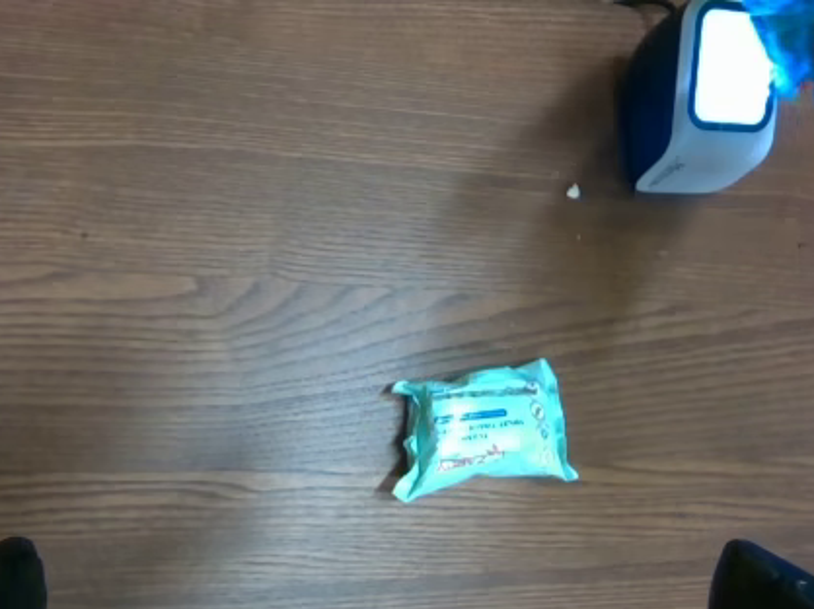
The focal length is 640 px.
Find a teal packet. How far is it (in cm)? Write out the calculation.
Location: (487, 430)
Edges: (405, 439), (563, 419)
Span in pixels = √((563 - 405)² + (439 - 419)²) = 159 px
Physical span ≈ 10.5 cm
Depth = focal length · physical span / span in pixels = 640 · 10.5 / 159 = 42.3 cm
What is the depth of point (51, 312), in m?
0.385
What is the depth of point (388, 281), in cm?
43.9
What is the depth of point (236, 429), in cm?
40.0
